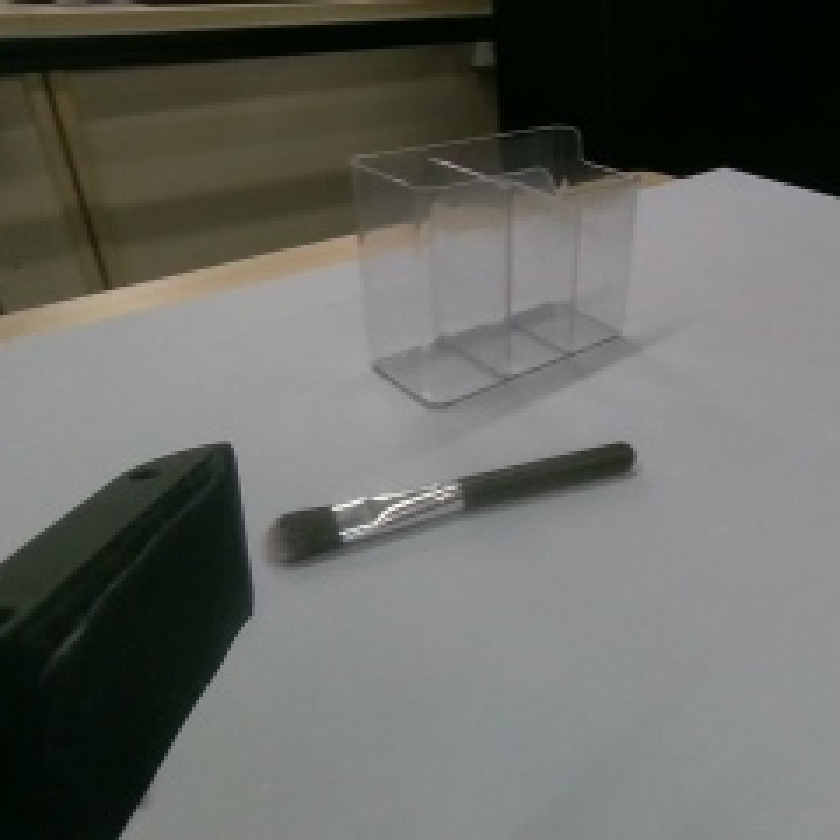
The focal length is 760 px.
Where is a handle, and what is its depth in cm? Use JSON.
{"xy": [502, 484], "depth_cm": 28.8}
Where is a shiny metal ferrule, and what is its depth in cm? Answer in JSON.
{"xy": [379, 516], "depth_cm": 27.6}
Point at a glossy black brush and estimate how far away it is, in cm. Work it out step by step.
Pixel: (313, 533)
Edge pixels: (273, 545), (627, 446)
Size in pixels = √((627 - 273)² + (545 - 446)²) = 368 px
Actual size ≈ 13.8 cm
Depth = focal length · actual size / size in pixels = 760 · 13.8 / 368 = 28.5 cm
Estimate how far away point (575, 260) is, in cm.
36.1
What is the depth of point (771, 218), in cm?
59.3
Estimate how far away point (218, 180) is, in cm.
146.9
